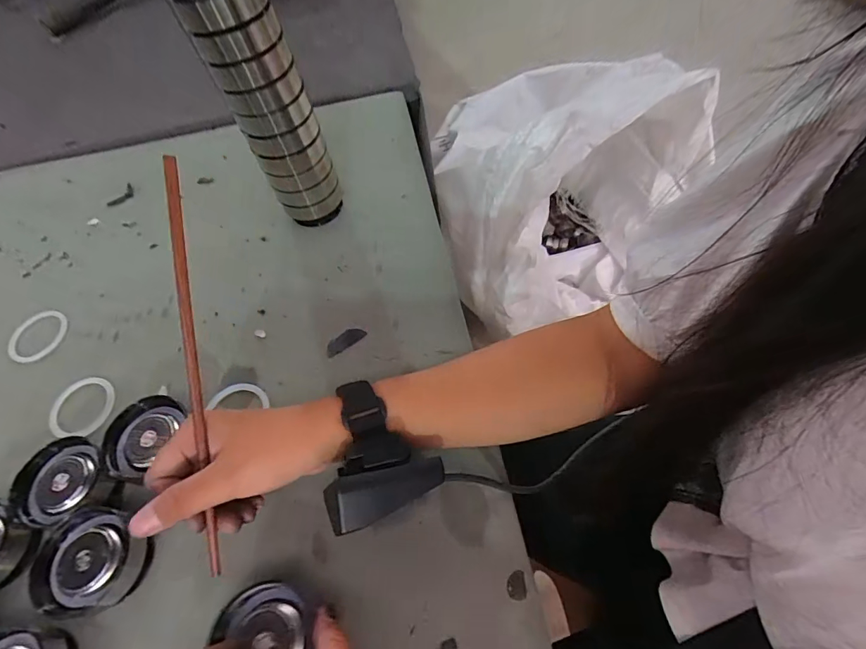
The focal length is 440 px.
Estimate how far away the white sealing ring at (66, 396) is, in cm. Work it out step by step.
Endpoints: (52, 435), (109, 381)
Real size ≈ 6.8 cm
Size in pixels = sqrt((109 - 52)^2 + (435 - 381)^2) = 79 px
Distance = focal length * real size / size in pixels = 440 * 6.8 / 79 = 37.9 cm
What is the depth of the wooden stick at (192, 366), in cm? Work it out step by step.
Endpoints: (170, 156), (215, 576)
Real size ≈ 25.3 cm
Size in pixels = sqrt((215 - 170)^2 + (576 - 156)^2) = 422 px
Distance = focal length * real size / size in pixels = 440 * 25.3 / 422 = 26.4 cm
